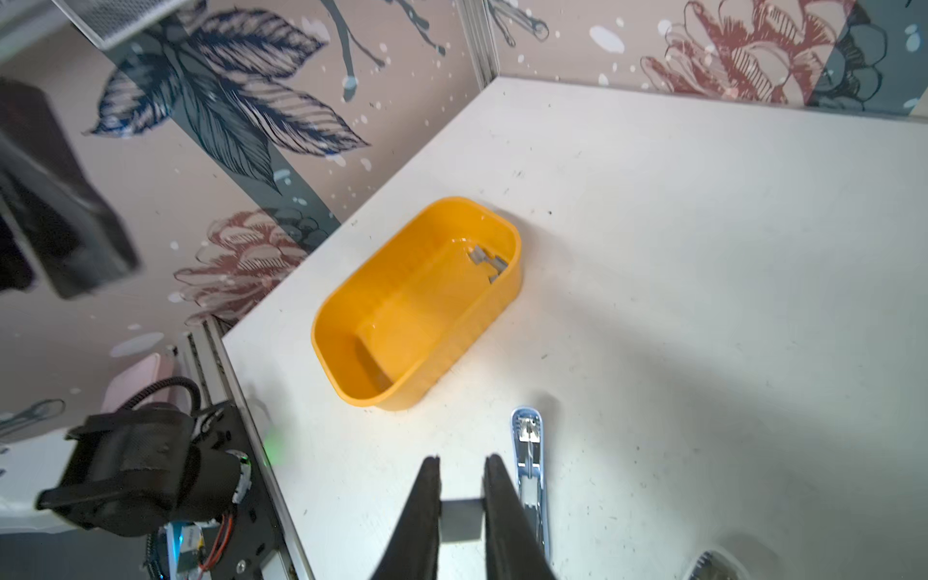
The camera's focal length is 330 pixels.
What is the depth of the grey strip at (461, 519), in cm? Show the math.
True span ≈ 1.1 cm
Opposite edges: (460, 499), (463, 542)
Span in pixels = √((463 − 460)² + (542 − 499)²) = 43 px
Depth = focal length × true span / span in pixels = 330 × 1.1 / 43 = 8.4 cm
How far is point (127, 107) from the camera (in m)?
0.41
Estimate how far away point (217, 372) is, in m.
0.49
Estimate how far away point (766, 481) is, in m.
0.23
